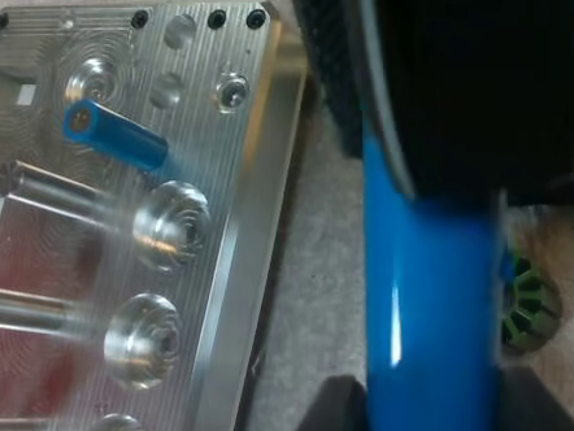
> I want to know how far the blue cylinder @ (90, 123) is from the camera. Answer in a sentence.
Its depth is about 31.9cm.
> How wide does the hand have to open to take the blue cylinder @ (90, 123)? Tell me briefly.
Looks like 1.7cm.
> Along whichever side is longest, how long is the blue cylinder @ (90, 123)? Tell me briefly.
close to 4.6cm
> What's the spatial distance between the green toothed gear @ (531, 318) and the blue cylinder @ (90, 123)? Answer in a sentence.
That's roughly 19.0cm.
